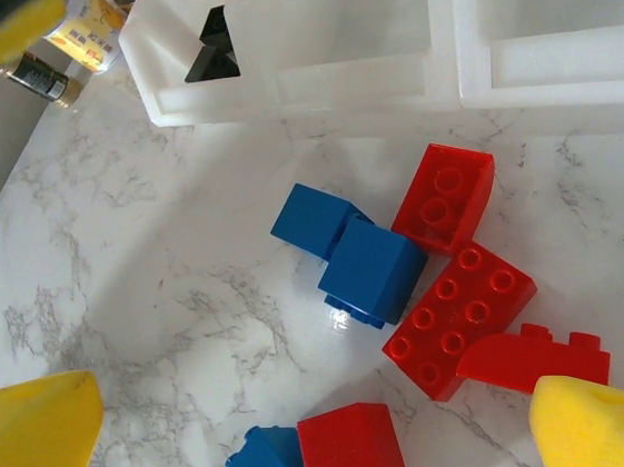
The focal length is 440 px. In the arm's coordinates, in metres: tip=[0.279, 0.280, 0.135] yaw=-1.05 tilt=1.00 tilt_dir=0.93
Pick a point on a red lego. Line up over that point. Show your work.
Red lego: at (349, 444)
Where the gripper would land: (464, 419)
Gap right in the image ≈ -0.039 m
Gap up in the image ≈ -0.010 m
Image right, in the arm's axes = (cos(yaw), sin(yaw)) = (cos(-1.05), sin(-1.05)) = (0.498, -0.867)
Image up, in the arm's axes = (-sin(yaw), cos(yaw)) = (0.867, 0.498)
Move = gap right * image right + gap up * image up = -0.039 * (0.498, -0.867) + (-0.010) * (0.867, 0.498) = (-0.028, 0.029) m
Goal = tip + move = (0.279, 0.280) + (-0.028, 0.029) = (0.251, 0.309) m
Distance to move = sqrt((-0.028)^2 + 0.029^2) = 0.040 m
Lined up before the move (within 0.02 m)? 0.040 >= 0.02, so no
